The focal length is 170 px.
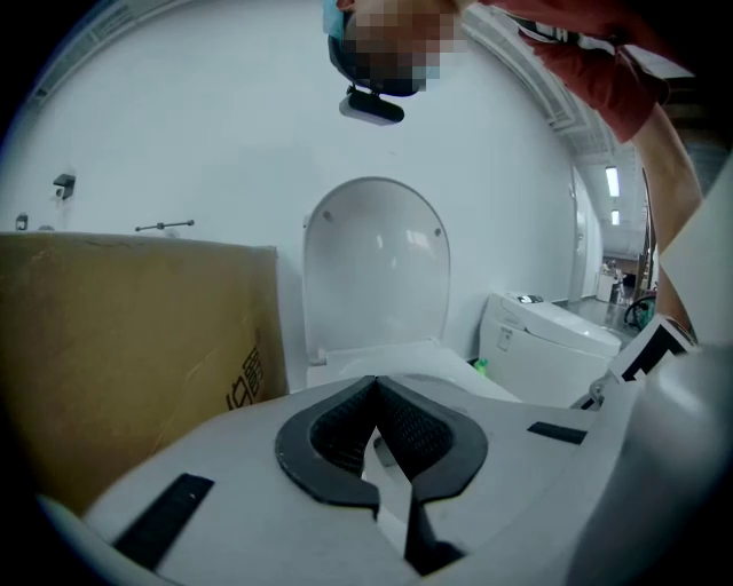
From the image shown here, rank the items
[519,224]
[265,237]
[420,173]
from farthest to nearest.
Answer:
[519,224] > [420,173] > [265,237]

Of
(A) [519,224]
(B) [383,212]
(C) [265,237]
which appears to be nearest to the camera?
(B) [383,212]

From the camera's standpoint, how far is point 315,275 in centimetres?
35.8

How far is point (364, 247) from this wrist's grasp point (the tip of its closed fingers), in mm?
318

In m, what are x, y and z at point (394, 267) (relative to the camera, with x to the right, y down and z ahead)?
(0.060, -0.063, 0.415)

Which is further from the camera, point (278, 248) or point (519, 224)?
point (519, 224)

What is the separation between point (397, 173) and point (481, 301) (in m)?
0.716

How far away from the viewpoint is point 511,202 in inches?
29.94

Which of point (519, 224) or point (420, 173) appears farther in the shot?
point (519, 224)

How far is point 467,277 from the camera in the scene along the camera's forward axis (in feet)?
2.390

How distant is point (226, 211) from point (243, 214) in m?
0.060

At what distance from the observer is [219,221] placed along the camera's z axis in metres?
0.416

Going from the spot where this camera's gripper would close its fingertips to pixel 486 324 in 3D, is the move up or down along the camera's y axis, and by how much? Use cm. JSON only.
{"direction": "down", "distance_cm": 10.0}

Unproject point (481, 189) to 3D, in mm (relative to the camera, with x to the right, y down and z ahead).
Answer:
(551, -513, 689)

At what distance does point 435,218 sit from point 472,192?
48.7 centimetres

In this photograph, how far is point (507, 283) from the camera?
2.772 ft

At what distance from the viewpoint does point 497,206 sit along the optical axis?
73.2 centimetres

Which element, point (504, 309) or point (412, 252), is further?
point (504, 309)

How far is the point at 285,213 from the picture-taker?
489mm

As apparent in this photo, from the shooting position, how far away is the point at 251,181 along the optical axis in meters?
0.421

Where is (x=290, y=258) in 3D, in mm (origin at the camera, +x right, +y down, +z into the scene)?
(-258, -114, 526)

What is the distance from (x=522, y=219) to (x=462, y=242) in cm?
62.3

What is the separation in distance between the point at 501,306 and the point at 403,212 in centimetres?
63.2

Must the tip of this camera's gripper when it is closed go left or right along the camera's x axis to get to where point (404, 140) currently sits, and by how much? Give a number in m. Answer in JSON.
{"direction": "right", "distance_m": 0.131}

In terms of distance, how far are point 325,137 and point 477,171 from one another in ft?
2.347

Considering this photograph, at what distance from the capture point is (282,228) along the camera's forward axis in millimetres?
497

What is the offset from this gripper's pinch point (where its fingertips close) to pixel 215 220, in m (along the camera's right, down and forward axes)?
(-0.489, -0.282, 0.300)
